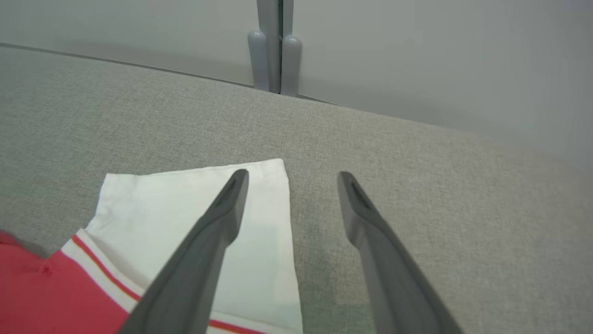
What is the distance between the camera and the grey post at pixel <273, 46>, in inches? 17.6 inches
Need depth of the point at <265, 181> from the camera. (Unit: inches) 7.0 inches
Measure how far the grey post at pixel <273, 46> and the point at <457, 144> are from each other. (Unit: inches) 14.7 inches
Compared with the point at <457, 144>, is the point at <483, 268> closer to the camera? Yes
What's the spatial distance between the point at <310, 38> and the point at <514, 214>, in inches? 15.4 inches
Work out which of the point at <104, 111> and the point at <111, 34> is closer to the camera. The point at <104, 111>
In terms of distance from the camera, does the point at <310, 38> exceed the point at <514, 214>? Yes
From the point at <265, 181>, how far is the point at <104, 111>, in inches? 6.4 inches
